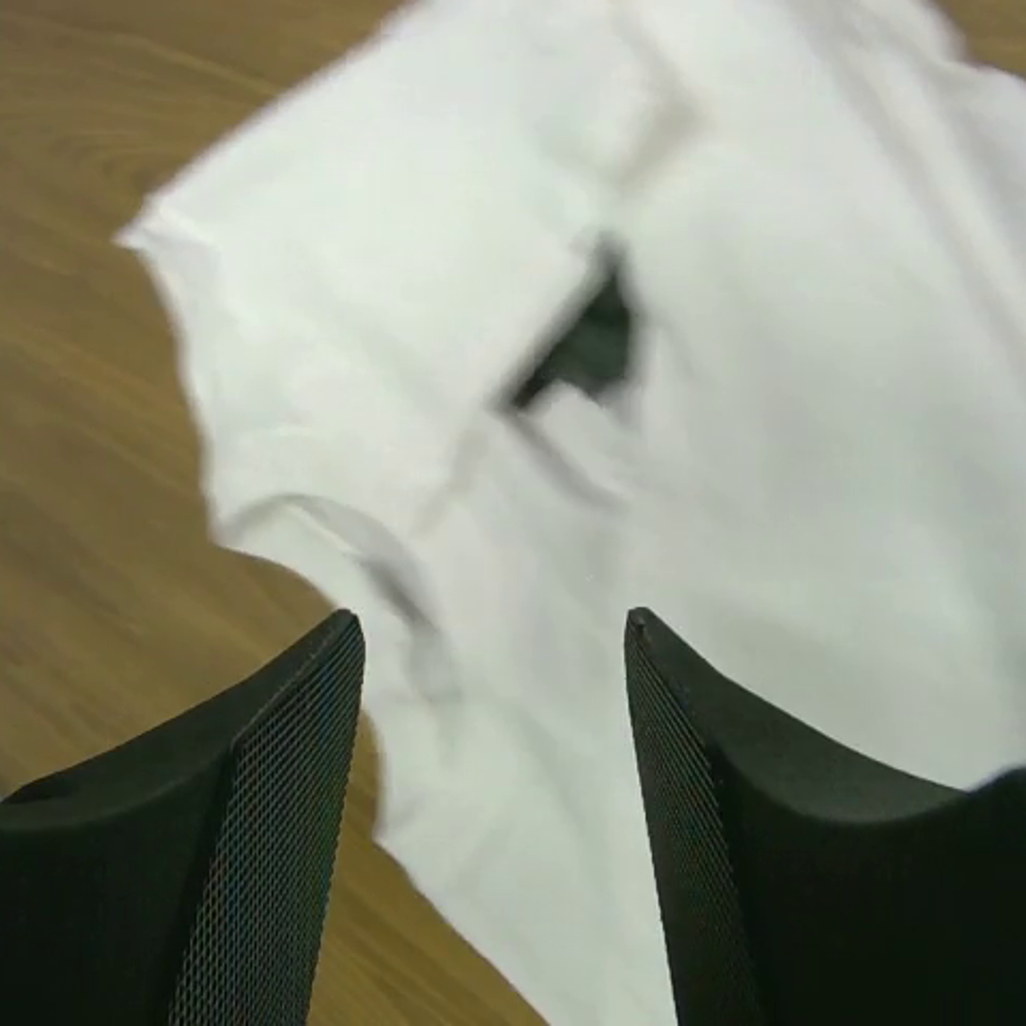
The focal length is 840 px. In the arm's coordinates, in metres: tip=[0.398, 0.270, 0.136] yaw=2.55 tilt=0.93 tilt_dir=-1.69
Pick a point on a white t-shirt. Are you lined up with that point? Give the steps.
White t-shirt: at (894, 469)
Spot straight below the gripper: (715, 555)
Error right in the picture ≈ 0.049 m
Error up in the picture ≈ 0.026 m
Picture right, in the arm's axes = (cos(yaw), sin(yaw)) = (cos(2.55), sin(2.55)) = (-0.830, 0.558)
Picture up, in the arm's axes = (-sin(yaw), cos(yaw)) = (-0.558, -0.830)
Move = error right × picture right + error up × picture up = 0.049 × (-0.830, 0.558) + 0.026 × (-0.558, -0.830) = (-0.055, 0.006) m
Target = tip + move = (0.398, 0.270) + (-0.055, 0.006) = (0.343, 0.276) m
Distance to move = √((-0.055)² + 0.006²) = 0.055 m
Lined up (within 0.02 m)? 0.055 ≥ 0.02, so no
